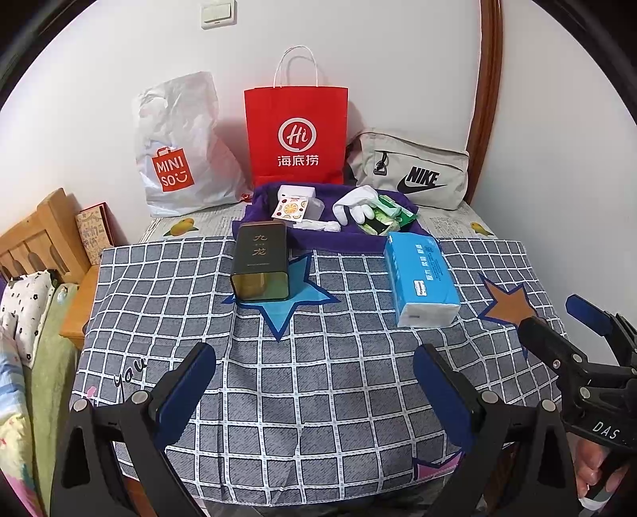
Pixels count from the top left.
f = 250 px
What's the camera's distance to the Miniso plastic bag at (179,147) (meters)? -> 0.383 meters
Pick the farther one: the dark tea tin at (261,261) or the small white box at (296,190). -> The small white box
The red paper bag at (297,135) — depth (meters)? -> 0.484 meters
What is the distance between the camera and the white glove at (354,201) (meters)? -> 0.455 meters
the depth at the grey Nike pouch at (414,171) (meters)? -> 0.531 meters
